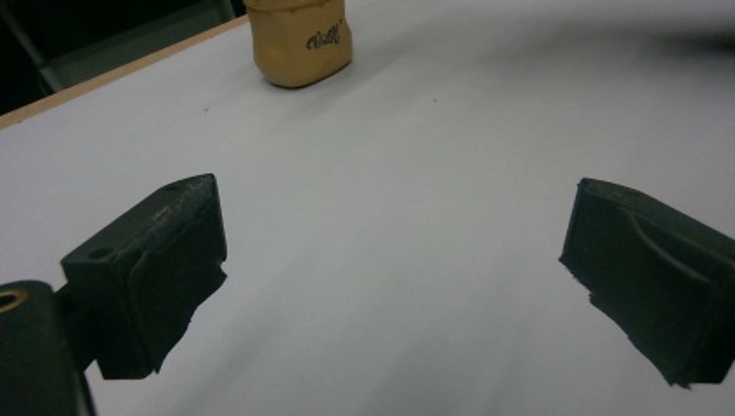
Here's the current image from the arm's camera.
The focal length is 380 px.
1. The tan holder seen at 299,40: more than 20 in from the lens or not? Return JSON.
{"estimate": false}
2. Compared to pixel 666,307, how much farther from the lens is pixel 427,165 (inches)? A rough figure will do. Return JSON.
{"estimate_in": 6}
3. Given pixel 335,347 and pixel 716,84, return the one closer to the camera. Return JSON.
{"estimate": "pixel 335,347"}
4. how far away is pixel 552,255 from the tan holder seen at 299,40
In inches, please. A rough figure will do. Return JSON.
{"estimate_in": 9}
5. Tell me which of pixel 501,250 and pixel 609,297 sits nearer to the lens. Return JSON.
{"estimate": "pixel 609,297"}
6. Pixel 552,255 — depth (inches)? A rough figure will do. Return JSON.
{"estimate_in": 7}
